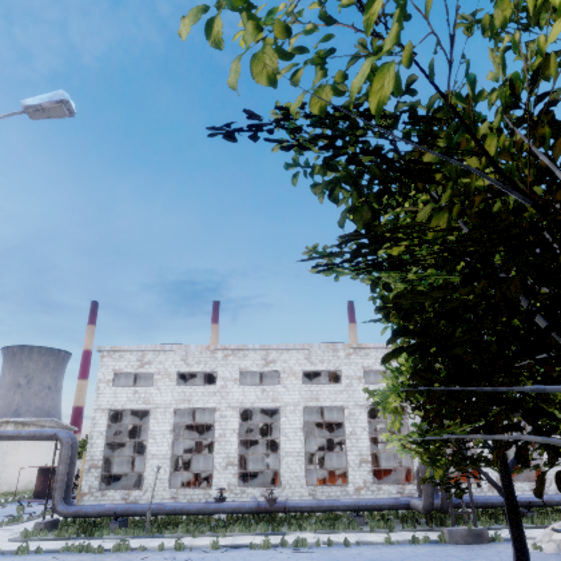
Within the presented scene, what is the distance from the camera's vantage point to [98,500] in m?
27.6

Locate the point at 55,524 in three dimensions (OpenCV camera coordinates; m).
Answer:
(-12.72, 13.81, 24.18)

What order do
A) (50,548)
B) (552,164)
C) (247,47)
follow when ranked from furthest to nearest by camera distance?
(50,548) → (552,164) → (247,47)

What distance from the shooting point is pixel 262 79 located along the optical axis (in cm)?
262

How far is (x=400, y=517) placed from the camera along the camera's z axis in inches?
958

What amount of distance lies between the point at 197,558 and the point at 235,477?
1202 centimetres

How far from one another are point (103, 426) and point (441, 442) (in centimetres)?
2757

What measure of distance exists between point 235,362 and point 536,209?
29.6 meters

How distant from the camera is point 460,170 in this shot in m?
3.38

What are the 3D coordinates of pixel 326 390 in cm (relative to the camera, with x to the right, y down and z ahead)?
(333, 792, 3048)

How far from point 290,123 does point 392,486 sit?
95.5 ft

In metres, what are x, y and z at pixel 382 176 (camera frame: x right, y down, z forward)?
(0.55, -0.55, 2.28)

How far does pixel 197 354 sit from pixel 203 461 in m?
19.8

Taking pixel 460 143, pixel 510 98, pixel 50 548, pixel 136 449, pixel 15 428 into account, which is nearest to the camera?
pixel 510 98

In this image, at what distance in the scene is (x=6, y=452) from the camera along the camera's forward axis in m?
48.0

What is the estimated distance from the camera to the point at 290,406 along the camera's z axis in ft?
98.5

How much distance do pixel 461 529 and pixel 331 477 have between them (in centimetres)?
1392

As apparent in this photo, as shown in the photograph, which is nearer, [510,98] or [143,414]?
[510,98]

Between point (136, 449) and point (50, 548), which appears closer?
point (50, 548)

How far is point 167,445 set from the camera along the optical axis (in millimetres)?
28896

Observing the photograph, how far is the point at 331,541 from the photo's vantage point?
18.3 meters

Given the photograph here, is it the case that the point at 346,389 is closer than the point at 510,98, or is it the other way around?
the point at 510,98

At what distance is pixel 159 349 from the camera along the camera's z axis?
3112 centimetres
